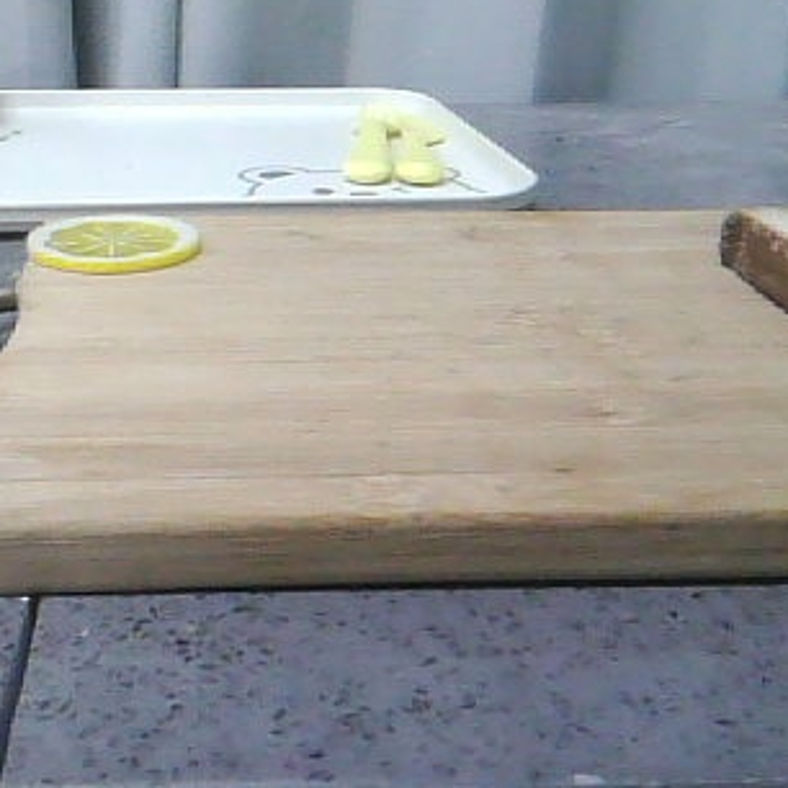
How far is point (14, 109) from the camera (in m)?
0.728
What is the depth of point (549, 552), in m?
0.258
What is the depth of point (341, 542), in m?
0.255
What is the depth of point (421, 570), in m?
0.259
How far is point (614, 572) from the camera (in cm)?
26.1
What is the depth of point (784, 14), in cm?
79.7
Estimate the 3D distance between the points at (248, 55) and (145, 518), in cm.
59.8
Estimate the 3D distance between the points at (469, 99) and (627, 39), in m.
0.139
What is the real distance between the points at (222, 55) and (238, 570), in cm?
58.9
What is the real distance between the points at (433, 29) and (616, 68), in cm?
14.8
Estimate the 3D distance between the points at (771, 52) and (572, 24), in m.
0.125
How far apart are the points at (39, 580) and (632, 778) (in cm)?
11.9
